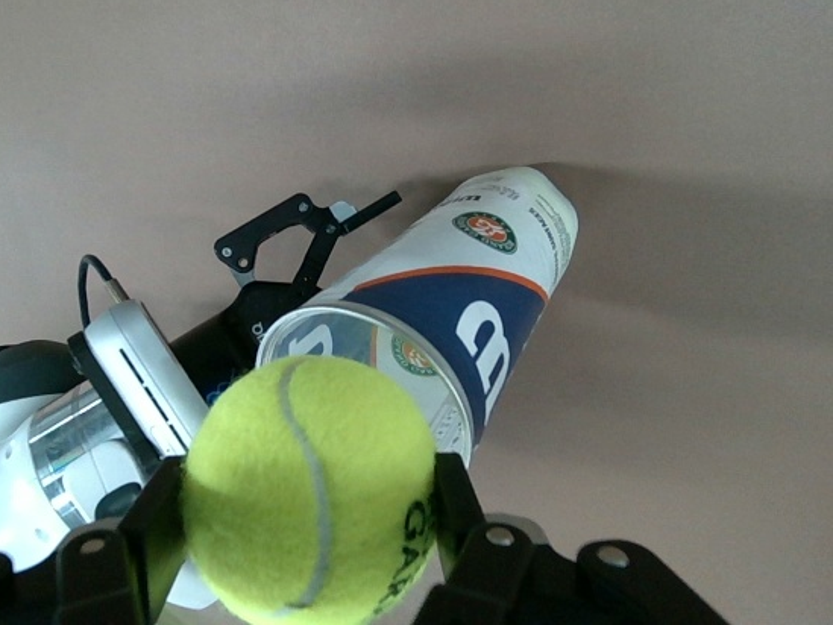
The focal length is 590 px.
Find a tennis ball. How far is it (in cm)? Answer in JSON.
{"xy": [308, 518], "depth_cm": 12.2}
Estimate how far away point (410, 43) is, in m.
0.347
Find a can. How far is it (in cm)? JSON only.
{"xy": [440, 310], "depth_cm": 19.1}
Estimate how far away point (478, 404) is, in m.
0.187
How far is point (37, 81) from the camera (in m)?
0.520
